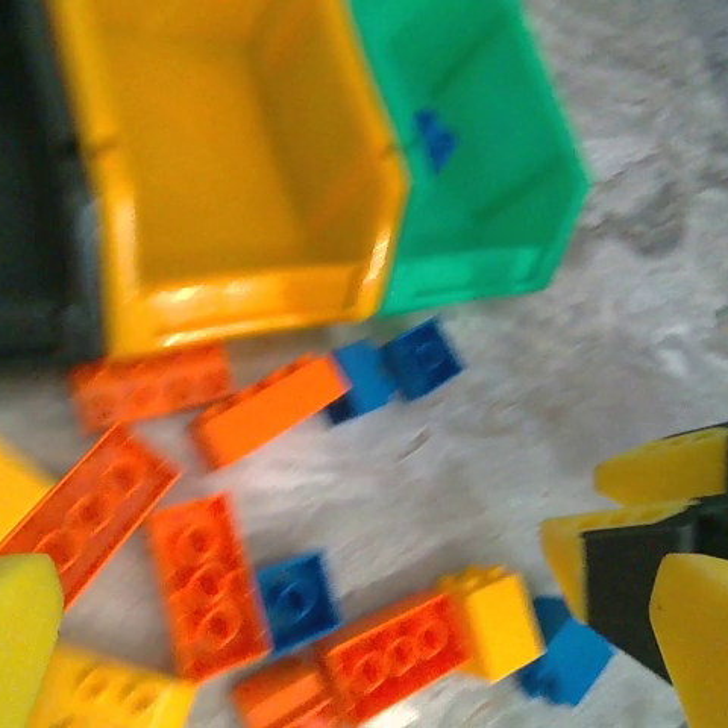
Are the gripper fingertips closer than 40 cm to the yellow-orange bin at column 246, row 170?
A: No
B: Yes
B
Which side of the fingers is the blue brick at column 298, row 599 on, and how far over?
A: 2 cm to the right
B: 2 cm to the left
B
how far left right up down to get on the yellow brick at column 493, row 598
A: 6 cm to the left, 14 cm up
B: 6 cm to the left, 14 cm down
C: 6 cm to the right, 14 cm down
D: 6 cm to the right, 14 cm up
C
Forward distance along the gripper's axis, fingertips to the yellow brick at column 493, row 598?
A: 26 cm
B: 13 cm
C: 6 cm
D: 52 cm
B
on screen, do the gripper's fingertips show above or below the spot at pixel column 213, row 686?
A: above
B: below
A
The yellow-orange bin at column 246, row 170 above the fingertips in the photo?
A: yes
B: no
A
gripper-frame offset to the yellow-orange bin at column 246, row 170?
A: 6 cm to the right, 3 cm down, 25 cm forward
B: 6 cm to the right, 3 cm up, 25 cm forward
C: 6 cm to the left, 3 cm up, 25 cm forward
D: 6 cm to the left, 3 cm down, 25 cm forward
C
